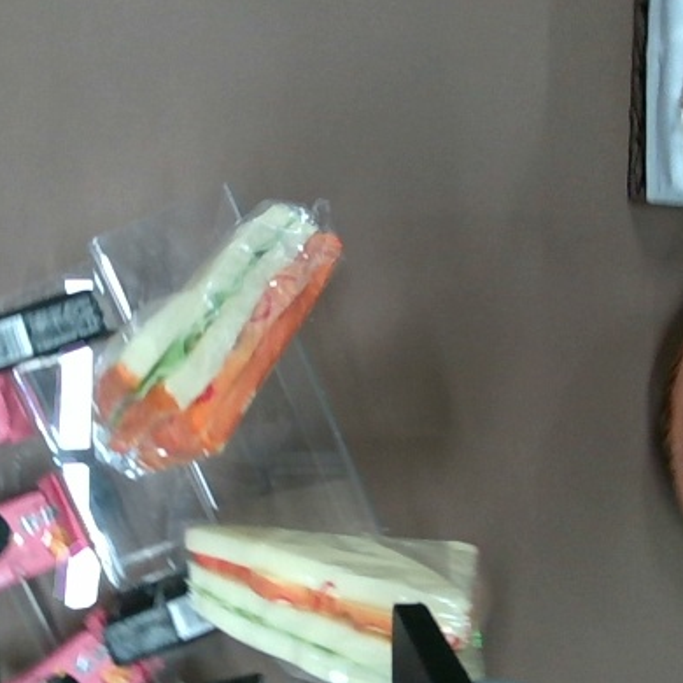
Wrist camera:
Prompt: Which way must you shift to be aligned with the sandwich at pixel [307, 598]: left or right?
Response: Right.

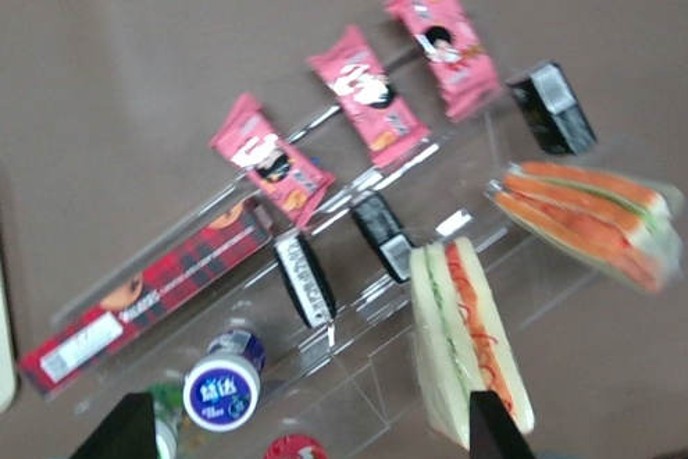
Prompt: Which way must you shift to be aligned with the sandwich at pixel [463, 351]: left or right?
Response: Right.

